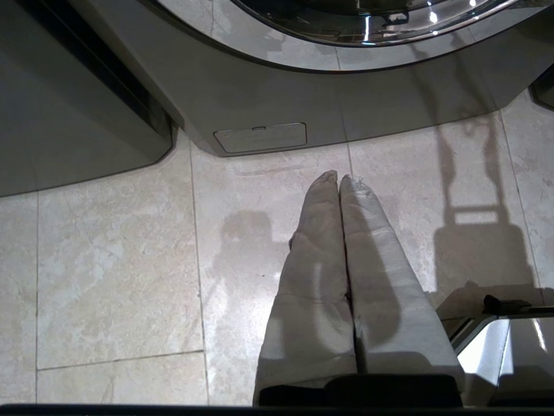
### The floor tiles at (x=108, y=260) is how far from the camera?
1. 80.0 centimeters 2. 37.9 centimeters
1

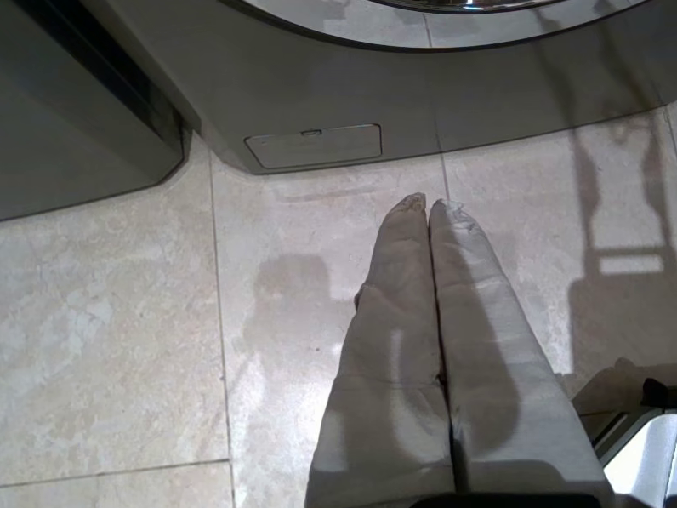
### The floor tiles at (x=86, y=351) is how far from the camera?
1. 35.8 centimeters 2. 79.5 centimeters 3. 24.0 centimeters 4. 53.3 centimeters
2

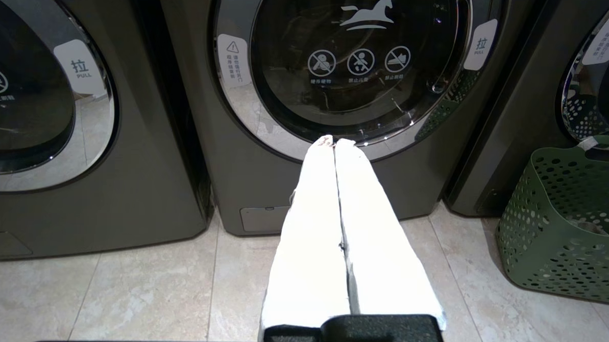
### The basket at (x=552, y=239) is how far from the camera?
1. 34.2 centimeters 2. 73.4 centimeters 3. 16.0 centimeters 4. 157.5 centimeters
2

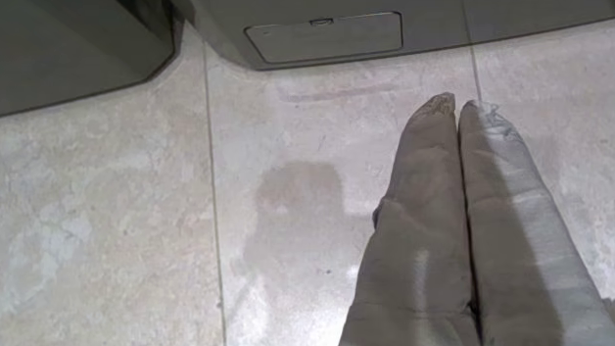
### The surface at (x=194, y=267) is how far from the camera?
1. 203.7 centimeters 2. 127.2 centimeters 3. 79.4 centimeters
3

